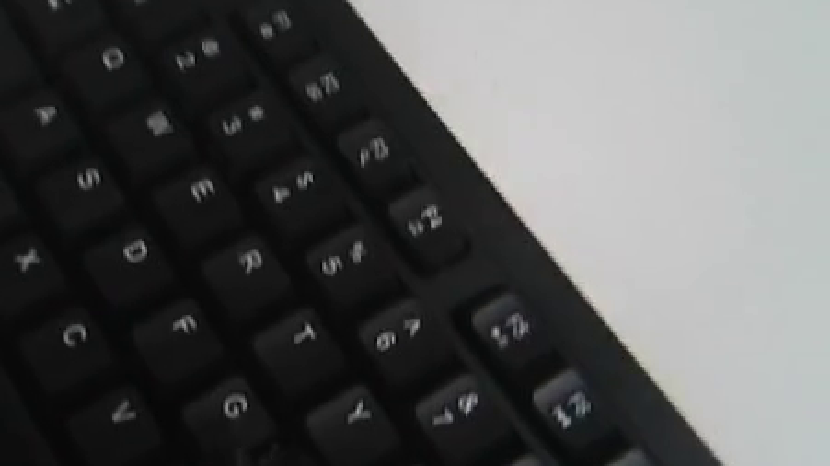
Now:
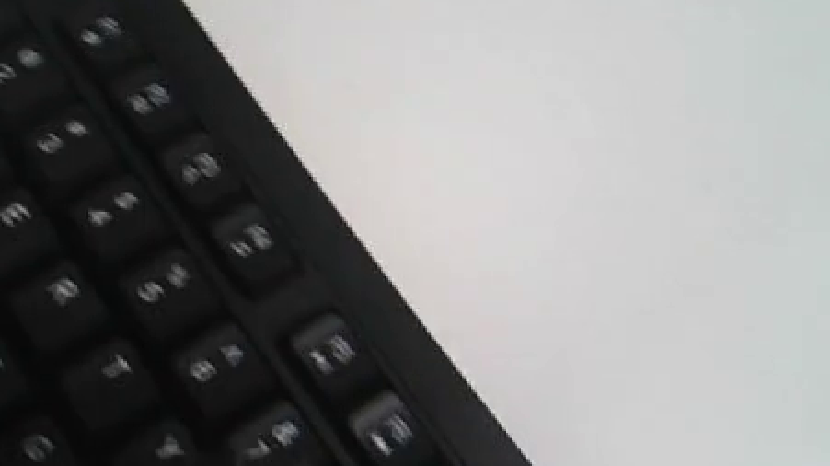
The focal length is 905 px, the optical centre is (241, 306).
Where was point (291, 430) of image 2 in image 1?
[475, 400]
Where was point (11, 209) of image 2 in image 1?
[201, 184]
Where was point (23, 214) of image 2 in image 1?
[209, 190]
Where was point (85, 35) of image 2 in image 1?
[263, 28]
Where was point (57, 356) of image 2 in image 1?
[247, 322]
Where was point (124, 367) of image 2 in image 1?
[310, 335]
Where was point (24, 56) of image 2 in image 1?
[205, 45]
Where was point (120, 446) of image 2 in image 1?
[310, 408]
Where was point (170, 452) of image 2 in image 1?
[359, 417]
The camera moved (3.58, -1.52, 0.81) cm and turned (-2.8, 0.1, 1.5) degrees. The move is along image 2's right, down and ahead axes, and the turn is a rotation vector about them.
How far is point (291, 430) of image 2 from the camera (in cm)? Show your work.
Match in image 1: (475, 400)
Lens distortion: small
Without the rotation = (475, 400) rotated by (2.8, -0.1, -1.5) degrees = (474, 349)
Parallax in x = 474 - 291 = 183 px
Pixels from centre = 474 - 241 = 233 px
Depth = (focal length * move right - pixels from centre * move ahead) / parallax = (905 * 3.58 - 233 * 0.81) / 183 = (3239.9 - 188.73) / 183 = 3051.17 / 183 = 16.7 cm
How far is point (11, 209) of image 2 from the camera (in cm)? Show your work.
Match in image 1: (201, 184)
Lens distortion: small
Without the rotation = (201, 184) rotated by (2.8, -0.1, -1.5) degrees = (195, 140)
Parallax in x = 195 - 11 = 184 px
Pixels from centre = 195 - 241 = -46 px
Depth = (focal length * move right - pixels from centre * move ahead) / parallax = (905 * 3.58 - (-46) * 0.81) / 184 = (3239.9 - (-37.26)) / 184 = 3277.16 / 184 = 17.8 cm
